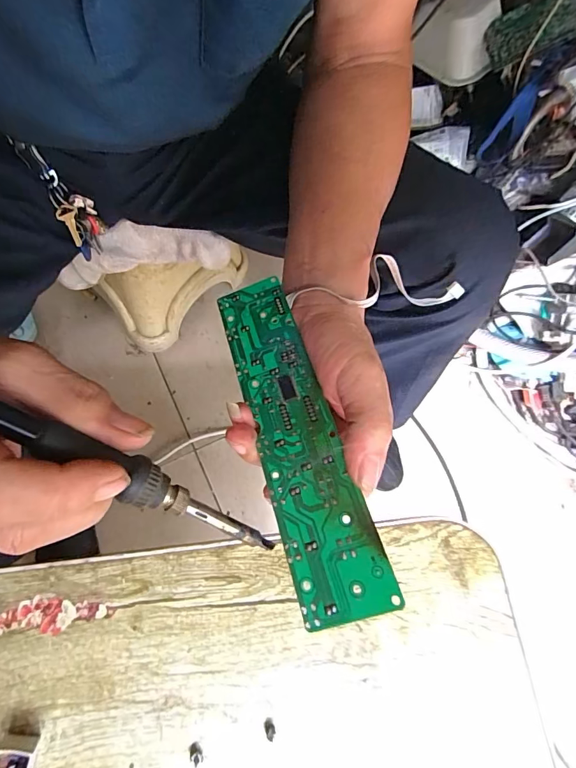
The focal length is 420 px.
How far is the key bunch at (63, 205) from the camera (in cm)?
46.2
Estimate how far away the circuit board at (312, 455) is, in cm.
24.5
